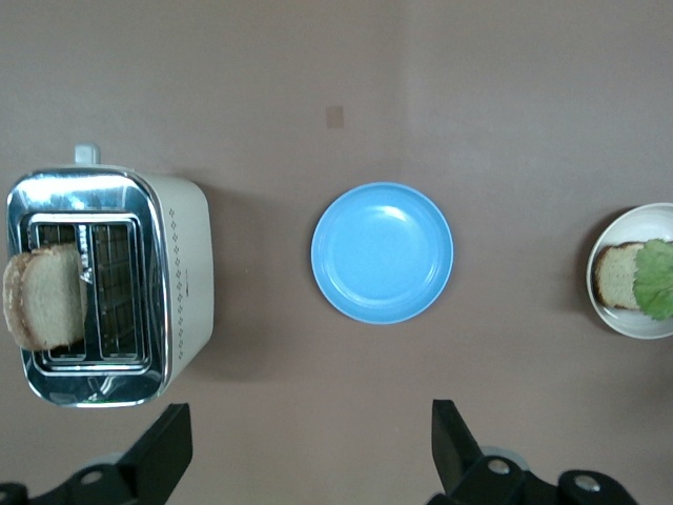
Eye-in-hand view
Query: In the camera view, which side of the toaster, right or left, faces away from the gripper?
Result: Left.
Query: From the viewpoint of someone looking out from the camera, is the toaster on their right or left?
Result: Left.
